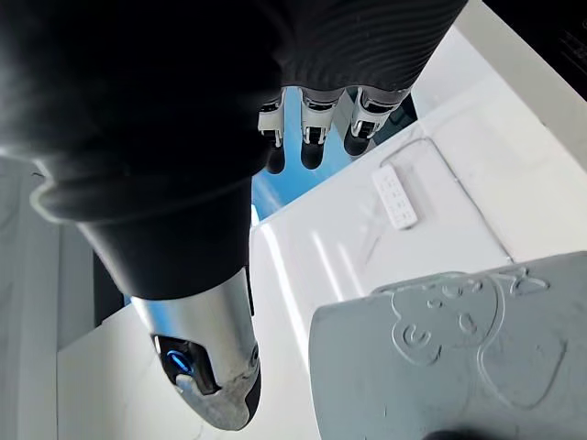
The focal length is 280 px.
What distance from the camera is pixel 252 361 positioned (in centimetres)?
8.1

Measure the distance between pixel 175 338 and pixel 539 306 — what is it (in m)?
0.083

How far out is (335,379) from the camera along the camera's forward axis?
0.250ft

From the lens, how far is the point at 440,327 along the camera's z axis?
6.7 centimetres

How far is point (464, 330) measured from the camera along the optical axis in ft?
0.212

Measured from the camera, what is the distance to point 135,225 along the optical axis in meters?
0.054

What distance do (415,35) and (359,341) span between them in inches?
3.31

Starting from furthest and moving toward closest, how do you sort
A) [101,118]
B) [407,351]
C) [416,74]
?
[416,74], [407,351], [101,118]

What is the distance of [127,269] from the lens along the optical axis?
0.062m

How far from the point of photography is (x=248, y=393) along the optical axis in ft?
0.276

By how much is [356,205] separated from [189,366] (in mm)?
930

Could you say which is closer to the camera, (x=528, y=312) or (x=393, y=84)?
(x=528, y=312)

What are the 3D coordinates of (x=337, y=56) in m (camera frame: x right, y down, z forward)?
(0.015, -0.050, 0.080)

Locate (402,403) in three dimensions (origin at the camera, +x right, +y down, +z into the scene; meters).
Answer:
(0.028, 0.042, 0.066)

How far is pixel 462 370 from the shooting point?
0.203 feet

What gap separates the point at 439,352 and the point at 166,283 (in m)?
0.065

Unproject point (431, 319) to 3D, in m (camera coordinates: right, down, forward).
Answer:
(0.036, 0.022, 0.069)

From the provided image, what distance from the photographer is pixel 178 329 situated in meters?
0.065

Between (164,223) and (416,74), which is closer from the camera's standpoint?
(164,223)

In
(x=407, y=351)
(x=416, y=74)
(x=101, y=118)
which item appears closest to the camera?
(x=101, y=118)

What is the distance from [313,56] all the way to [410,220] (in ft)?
2.772

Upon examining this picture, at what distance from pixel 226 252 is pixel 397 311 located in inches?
1.85

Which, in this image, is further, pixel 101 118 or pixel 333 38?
pixel 333 38
